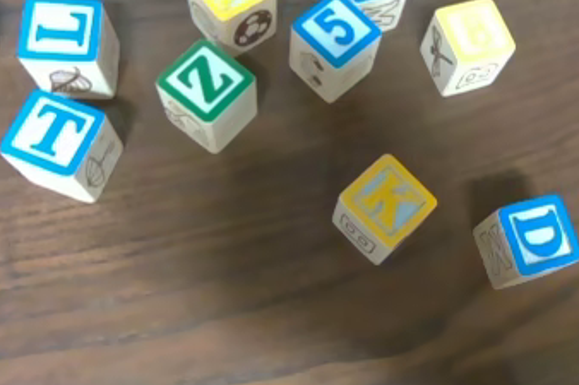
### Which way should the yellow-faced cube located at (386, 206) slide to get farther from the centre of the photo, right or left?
Right

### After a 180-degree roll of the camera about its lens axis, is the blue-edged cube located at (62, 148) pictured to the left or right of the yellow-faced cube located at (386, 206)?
Right

